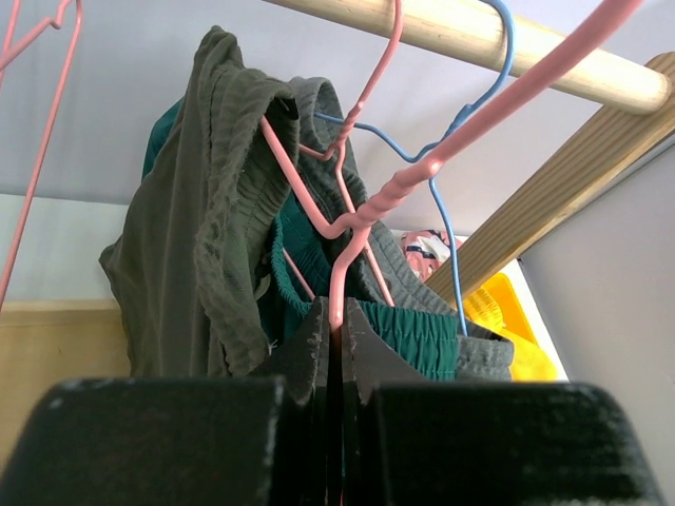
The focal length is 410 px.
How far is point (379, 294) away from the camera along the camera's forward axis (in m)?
0.31

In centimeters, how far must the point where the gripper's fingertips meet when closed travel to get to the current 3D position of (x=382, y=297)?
16.3

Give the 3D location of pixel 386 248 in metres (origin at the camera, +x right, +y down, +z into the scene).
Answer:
(0.039, -0.006, 0.352)

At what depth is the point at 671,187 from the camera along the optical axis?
78.3 centimetres

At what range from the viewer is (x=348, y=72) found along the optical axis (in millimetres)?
552

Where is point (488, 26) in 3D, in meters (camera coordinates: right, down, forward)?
(0.074, -0.113, 0.199)

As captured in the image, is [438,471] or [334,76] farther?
[334,76]

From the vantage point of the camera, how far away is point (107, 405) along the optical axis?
0.03 metres

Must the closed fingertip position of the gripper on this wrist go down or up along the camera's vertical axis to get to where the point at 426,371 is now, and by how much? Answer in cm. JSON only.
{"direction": "down", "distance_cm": 4.8}

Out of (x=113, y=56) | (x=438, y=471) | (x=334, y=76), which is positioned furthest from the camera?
(x=334, y=76)

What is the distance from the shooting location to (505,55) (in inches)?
8.25

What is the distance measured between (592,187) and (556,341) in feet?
2.53

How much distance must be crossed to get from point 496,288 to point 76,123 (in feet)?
2.70

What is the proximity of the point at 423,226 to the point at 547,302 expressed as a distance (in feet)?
1.26

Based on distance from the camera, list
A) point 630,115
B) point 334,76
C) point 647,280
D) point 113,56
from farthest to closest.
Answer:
point 647,280
point 334,76
point 113,56
point 630,115

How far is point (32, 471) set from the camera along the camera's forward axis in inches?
1.09

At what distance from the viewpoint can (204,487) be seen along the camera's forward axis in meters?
0.03

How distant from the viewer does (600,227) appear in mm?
903

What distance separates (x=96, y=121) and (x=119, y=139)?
0.126 feet

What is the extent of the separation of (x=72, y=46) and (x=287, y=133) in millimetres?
421

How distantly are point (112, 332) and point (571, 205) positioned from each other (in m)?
0.58

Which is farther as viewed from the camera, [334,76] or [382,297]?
[334,76]

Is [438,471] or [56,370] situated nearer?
[438,471]

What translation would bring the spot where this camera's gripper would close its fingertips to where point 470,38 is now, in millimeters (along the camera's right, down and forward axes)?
(66, -125, 50)

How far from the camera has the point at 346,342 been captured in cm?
9.7

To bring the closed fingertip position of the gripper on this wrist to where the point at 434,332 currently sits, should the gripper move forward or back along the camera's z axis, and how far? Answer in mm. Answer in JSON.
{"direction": "forward", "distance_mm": 79}

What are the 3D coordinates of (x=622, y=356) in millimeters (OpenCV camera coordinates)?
(591, 215, 838)
